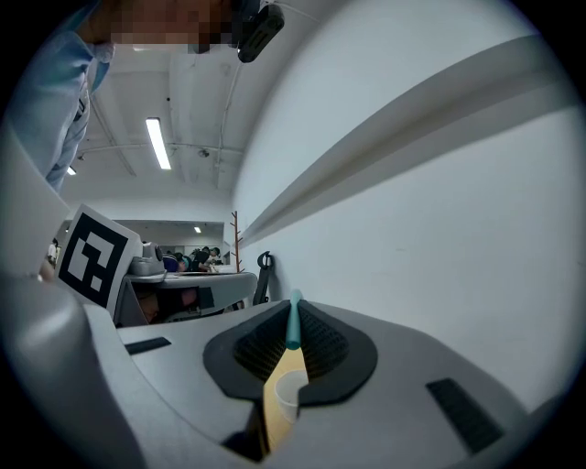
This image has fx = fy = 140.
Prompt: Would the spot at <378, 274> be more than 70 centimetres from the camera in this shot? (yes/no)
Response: No.

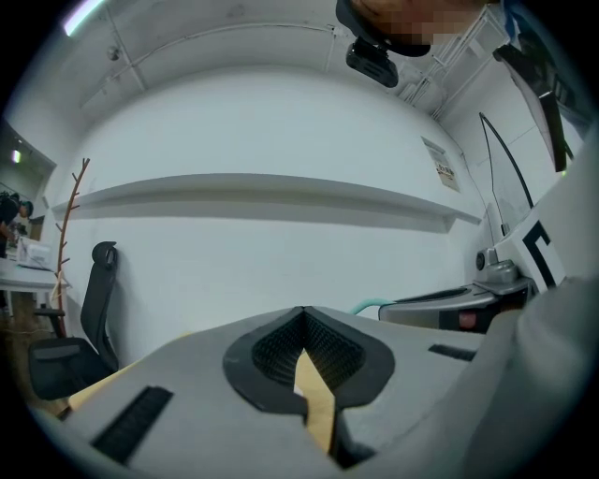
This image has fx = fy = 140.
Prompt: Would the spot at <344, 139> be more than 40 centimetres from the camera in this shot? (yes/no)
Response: Yes.

